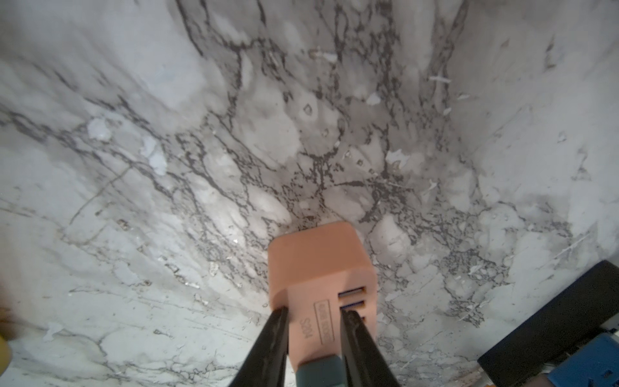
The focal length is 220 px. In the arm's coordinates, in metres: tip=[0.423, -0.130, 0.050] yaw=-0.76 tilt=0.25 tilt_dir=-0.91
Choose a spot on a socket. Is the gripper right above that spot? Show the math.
Socket: at (318, 264)
Going straight down, the gripper lands at: (310, 313)
Gap right in the image ≈ 0.006 m
Gap up in the image ≈ 0.020 m
Image right, in the arm's axes = (cos(yaw), sin(yaw)) = (cos(-0.76), sin(-0.76)) = (0.725, -0.689)
Image up, in the arm's axes = (-sin(yaw), cos(yaw)) = (0.689, 0.725)
Move = gap right × image right + gap up × image up = 0.006 × (0.725, -0.689) + 0.020 × (0.689, 0.725) = (0.018, 0.010) m
New position = tip + move = (0.423, -0.130) + (0.018, 0.010) = (0.441, -0.120) m
Length of the move = √(0.018² + 0.010²) = 0.021 m
Lined up (within 0.02 m)? 0.021 ≥ 0.02, so no
